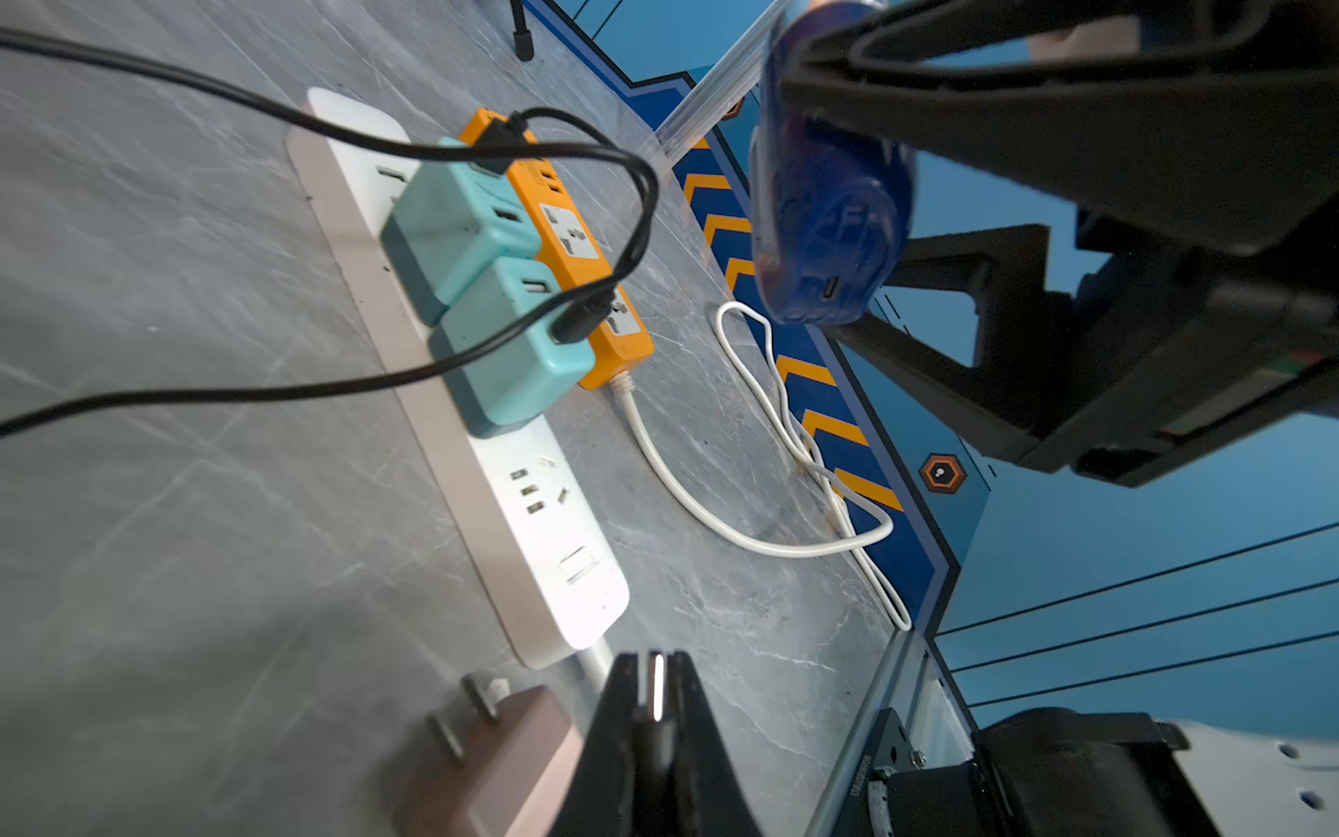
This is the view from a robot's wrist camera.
I'd like to know the width of the teal adapter at pixel [457, 222].
1.9 inches
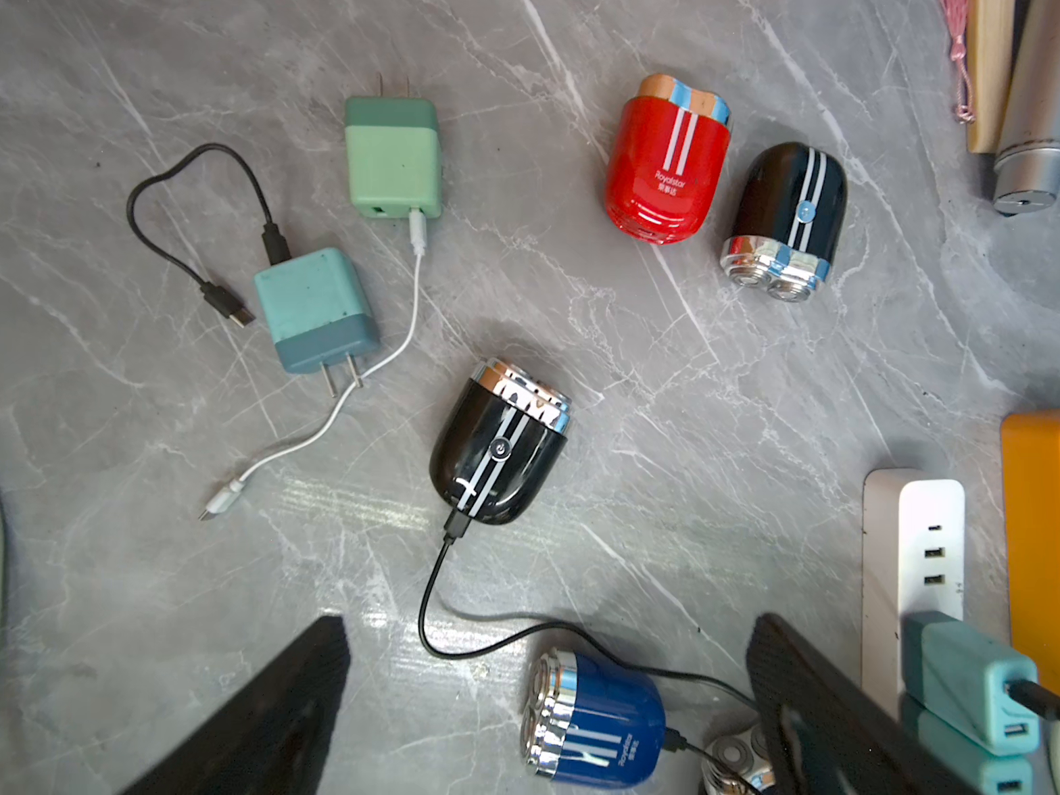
I'd like to know the width of the black shaver at pixel [501, 441].
2.1 inches
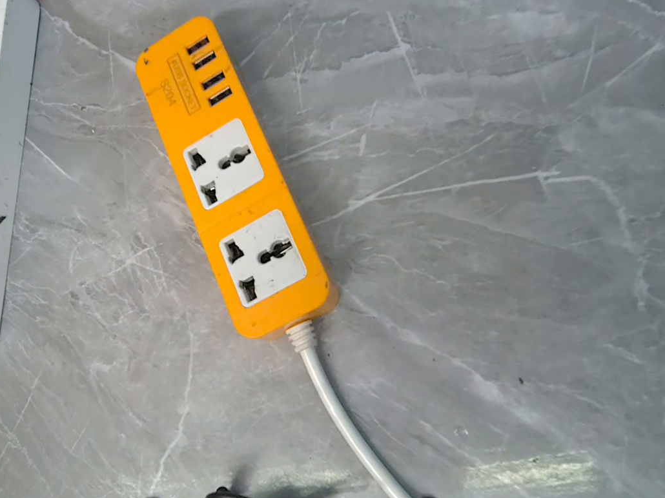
I'd like to know the width of the orange power strip.
1.9 inches
